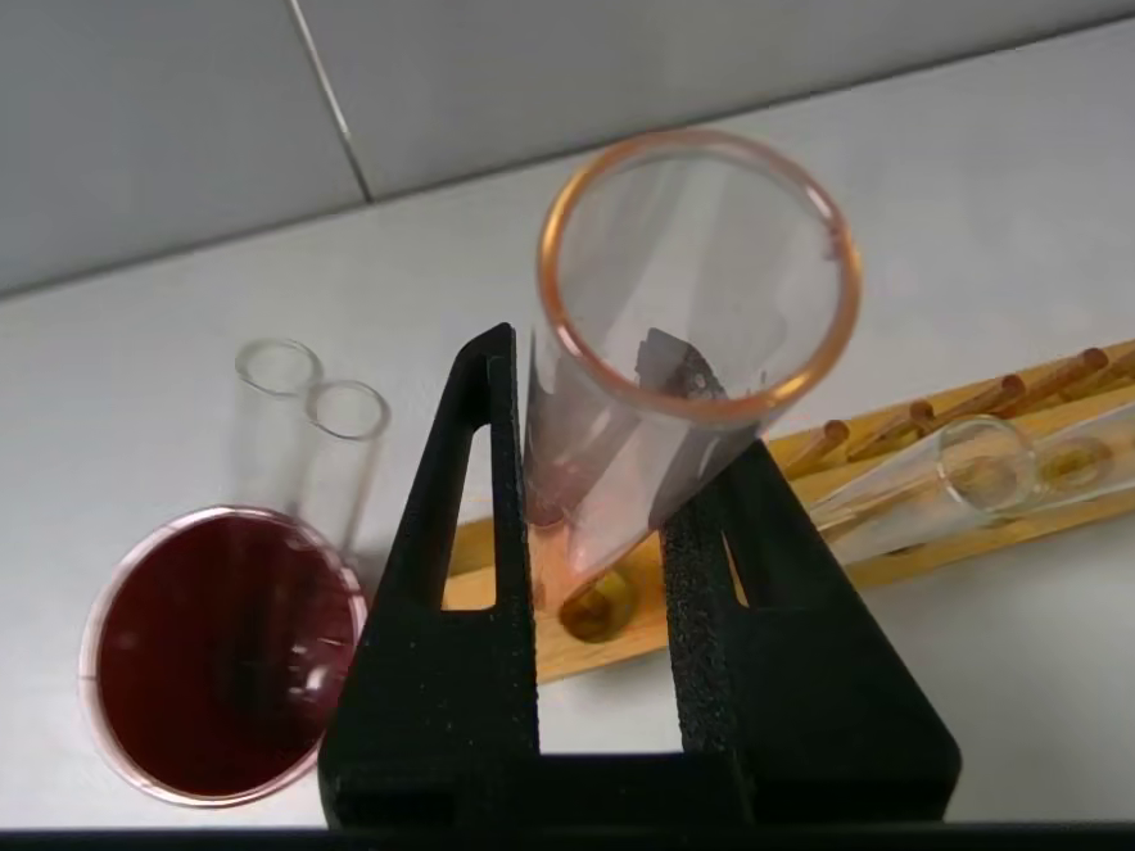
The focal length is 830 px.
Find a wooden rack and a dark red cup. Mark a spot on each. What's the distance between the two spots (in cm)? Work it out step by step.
Wooden rack: at (1067, 390), depth ≈ 26.7 cm
Dark red cup: at (229, 615), depth ≈ 28.2 cm
Gap across the image ≈ 28.7 cm
Depth gap = 28.2 − 26.7 = 1.5 cm
Straight-line distance = √(gap across the image² + depth gap²) = √(28.7² + 1.5²) = 28.7 cm
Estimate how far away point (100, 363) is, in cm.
36.5
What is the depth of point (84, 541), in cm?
33.8
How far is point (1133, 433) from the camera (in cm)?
24.4
